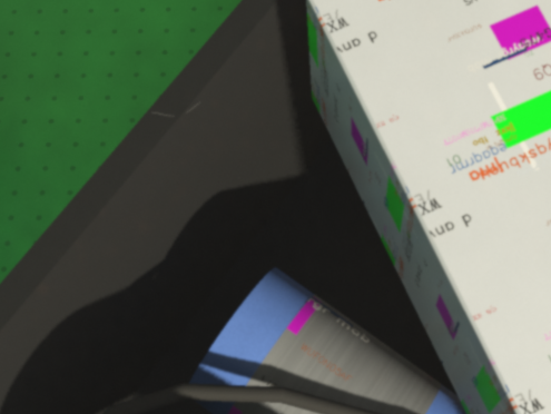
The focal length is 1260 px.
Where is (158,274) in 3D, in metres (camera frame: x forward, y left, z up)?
(0.417, 0.039, -0.022)

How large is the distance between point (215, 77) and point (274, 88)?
4.8 centimetres

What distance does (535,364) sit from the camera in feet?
0.99

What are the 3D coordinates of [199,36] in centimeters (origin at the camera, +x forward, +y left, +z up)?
(53.1, 3.2, 7.2)

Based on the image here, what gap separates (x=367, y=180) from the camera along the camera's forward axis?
0.37 metres

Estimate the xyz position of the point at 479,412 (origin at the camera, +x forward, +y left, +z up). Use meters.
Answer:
(0.350, -0.057, -0.057)

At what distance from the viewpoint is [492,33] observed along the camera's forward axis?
0.33 meters

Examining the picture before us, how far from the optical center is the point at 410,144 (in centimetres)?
32.1

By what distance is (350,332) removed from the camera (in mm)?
383

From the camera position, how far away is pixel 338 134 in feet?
1.26

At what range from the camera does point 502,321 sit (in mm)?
306

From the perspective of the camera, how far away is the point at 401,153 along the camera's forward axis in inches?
12.60

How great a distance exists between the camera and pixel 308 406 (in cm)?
36.2
